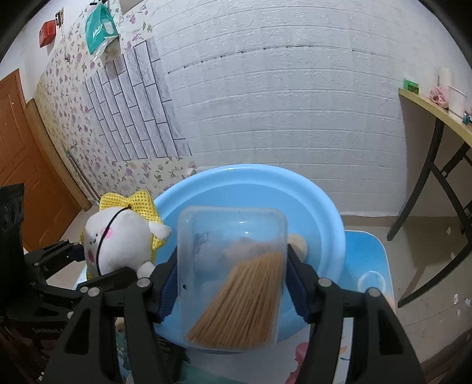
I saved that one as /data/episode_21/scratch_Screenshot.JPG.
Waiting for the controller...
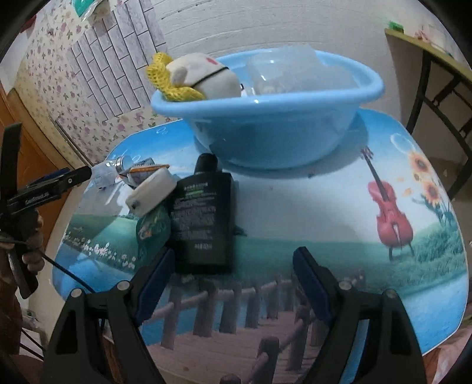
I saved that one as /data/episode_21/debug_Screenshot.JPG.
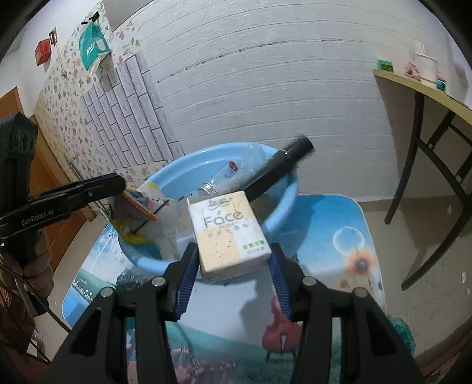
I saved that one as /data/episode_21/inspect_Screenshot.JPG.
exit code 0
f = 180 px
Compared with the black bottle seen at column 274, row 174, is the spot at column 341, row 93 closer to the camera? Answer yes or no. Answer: No
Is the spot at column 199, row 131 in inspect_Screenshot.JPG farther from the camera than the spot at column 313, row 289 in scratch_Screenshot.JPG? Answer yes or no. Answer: Yes
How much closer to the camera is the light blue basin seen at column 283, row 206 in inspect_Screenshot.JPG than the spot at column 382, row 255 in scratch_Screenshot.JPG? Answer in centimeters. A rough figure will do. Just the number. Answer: 4
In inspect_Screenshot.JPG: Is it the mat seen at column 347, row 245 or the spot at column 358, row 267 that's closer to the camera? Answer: spot at column 358, row 267
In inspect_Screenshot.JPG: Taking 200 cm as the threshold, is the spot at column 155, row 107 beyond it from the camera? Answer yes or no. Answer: No
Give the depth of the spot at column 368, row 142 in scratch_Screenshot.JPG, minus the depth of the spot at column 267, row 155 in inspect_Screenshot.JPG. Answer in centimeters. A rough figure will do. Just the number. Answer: 28
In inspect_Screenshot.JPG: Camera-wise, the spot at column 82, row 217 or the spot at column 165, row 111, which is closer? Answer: spot at column 165, row 111
